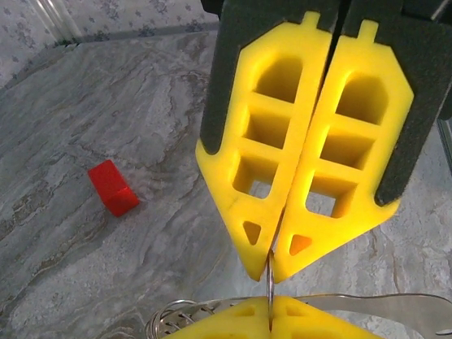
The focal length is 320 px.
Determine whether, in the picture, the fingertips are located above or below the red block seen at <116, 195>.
below

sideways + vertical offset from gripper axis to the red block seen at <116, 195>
15.8 centimetres to the left; 7.2 centimetres down

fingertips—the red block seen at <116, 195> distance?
around 28.8 centimetres

